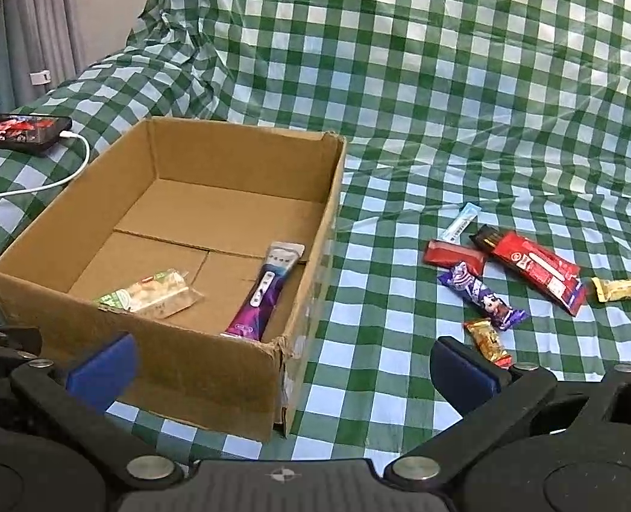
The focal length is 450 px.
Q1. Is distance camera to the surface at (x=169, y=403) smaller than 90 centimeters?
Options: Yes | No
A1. Yes

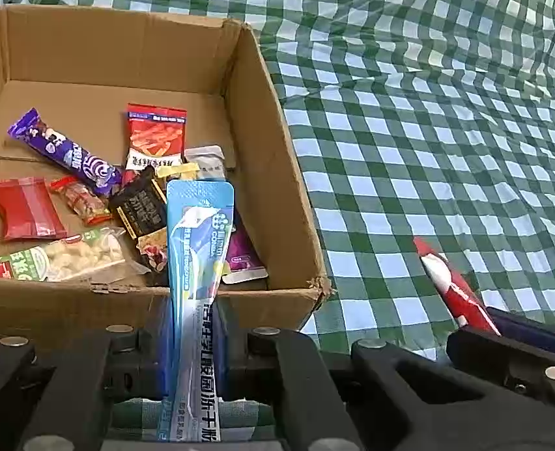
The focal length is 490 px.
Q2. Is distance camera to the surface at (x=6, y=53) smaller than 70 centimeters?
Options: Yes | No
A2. Yes

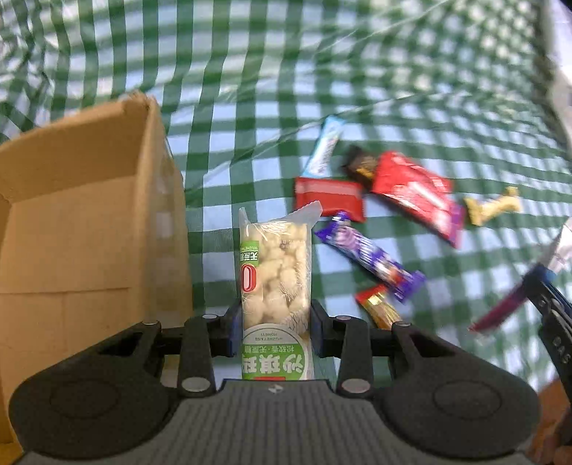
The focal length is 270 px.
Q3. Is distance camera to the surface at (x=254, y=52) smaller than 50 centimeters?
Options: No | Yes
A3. Yes

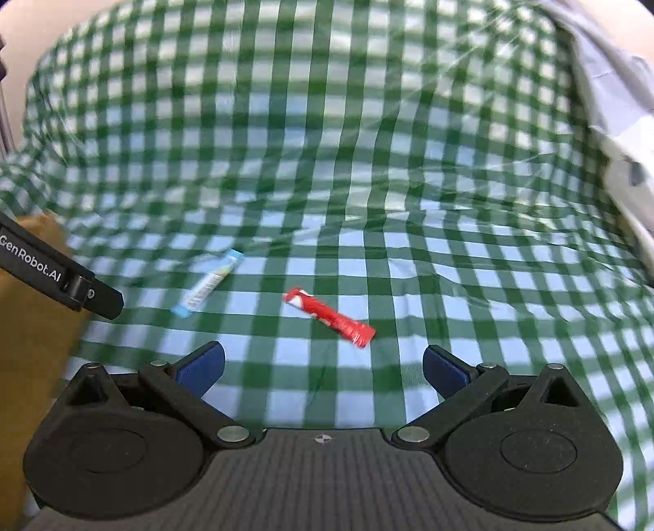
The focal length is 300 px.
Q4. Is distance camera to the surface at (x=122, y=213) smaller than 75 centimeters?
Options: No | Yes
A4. Yes

